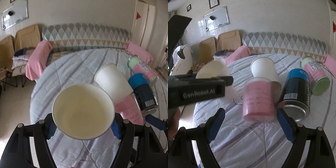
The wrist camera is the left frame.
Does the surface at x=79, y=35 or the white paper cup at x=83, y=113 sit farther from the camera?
I think the surface at x=79, y=35.
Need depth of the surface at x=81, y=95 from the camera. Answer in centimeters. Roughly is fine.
Maybe 11 centimeters.
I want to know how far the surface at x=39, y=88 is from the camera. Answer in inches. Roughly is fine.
Maybe 8 inches.
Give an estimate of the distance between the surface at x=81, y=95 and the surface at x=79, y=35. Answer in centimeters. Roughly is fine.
Best guess: 121 centimeters.
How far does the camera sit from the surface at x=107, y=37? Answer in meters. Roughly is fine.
Close to 1.15 meters.
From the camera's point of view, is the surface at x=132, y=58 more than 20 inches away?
no
